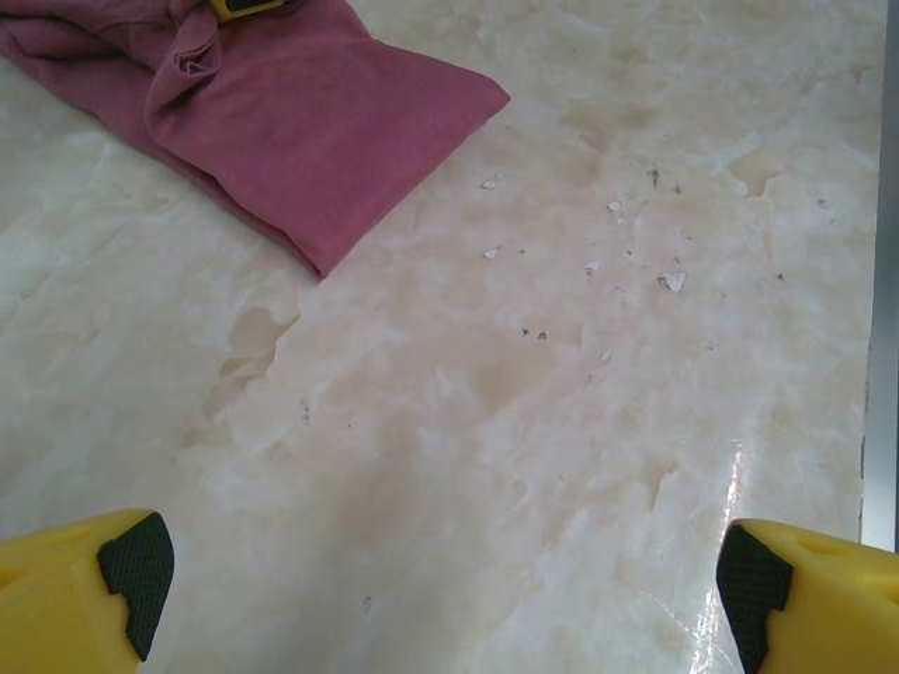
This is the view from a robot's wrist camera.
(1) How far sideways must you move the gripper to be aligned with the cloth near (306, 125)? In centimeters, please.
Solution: I'd say 7.4 cm left.
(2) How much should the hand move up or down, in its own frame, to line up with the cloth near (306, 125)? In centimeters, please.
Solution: Shift 4.7 cm up.
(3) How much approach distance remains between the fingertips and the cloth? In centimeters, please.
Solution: Roughly 24.5 cm.
